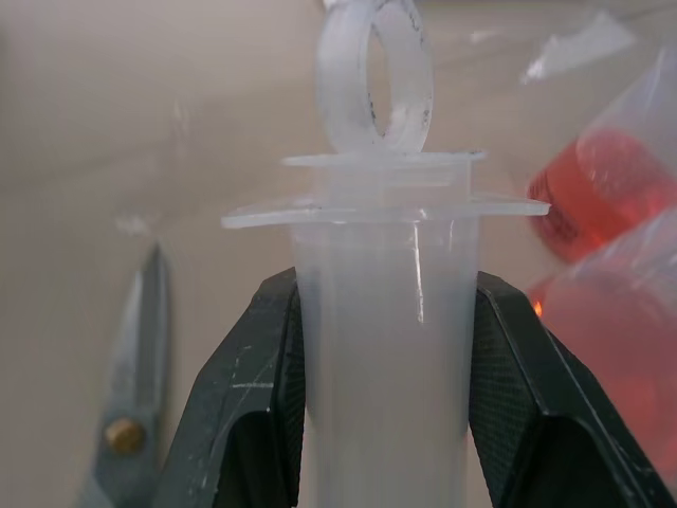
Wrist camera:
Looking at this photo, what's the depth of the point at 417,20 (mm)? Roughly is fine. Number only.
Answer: 77
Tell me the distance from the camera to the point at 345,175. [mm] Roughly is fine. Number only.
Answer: 74
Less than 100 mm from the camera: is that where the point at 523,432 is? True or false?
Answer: True.
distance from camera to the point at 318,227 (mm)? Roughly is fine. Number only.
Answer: 75
